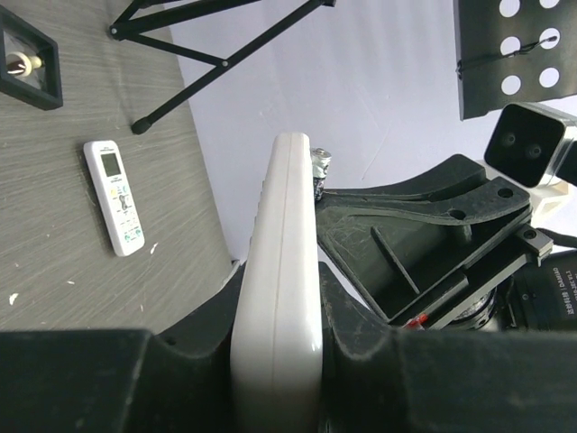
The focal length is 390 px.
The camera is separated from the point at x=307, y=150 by 156 mm.
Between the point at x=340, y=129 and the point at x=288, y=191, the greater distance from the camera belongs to the point at x=340, y=129.
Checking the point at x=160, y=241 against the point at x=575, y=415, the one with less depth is the point at x=575, y=415.
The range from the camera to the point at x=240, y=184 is 824 mm.
